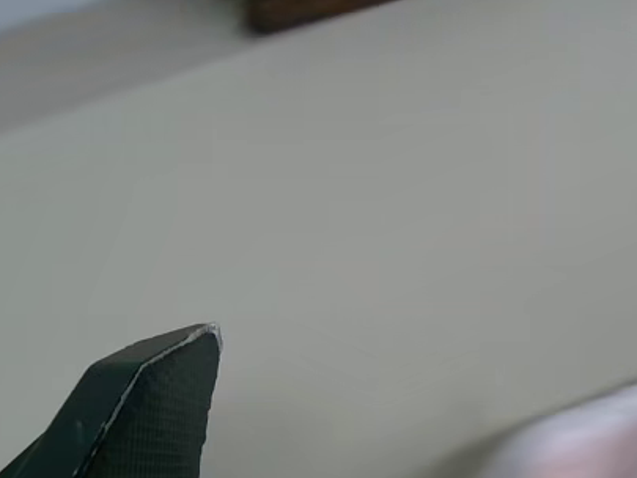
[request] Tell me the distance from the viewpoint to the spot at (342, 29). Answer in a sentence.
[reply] The spot at (342, 29) is at a depth of 0.405 meters.
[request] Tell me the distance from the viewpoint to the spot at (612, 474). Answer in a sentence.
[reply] The spot at (612, 474) is at a depth of 0.141 meters.
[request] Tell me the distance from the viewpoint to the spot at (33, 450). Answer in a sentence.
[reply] The spot at (33, 450) is at a depth of 0.065 meters.
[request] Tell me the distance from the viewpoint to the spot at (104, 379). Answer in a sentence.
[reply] The spot at (104, 379) is at a depth of 0.074 meters.
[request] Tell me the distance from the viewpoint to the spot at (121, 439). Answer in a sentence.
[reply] The spot at (121, 439) is at a depth of 0.067 meters.
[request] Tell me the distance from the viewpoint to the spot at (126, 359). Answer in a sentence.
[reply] The spot at (126, 359) is at a depth of 0.079 meters.
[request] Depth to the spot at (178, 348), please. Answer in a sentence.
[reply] Seen from the camera, the spot at (178, 348) lies at a depth of 0.087 meters.
